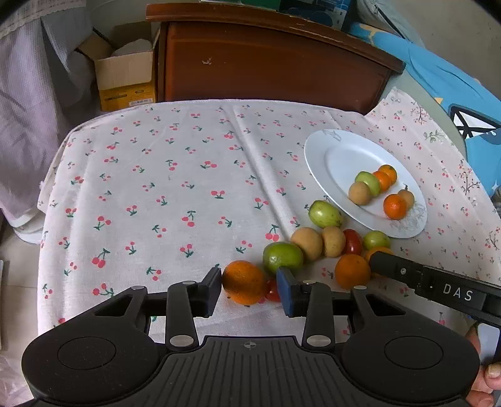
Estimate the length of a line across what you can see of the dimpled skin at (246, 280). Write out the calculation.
True size ≈ 2.9 cm
Endpoints: (236, 303), (254, 264)
Apparent size = sqrt((254 - 236)^2 + (303 - 264)^2) = 43 px
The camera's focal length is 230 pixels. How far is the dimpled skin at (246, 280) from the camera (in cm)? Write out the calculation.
Depth = focal length * true size / apparent size = 230 * 2.9 / 43 = 15.5 cm
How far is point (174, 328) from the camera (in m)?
0.07
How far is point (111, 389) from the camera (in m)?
0.04
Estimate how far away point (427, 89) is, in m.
0.31
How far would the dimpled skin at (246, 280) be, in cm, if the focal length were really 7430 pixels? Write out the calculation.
Depth = focal length * true size / apparent size = 7430 * 2.9 / 43 = 501.1 cm
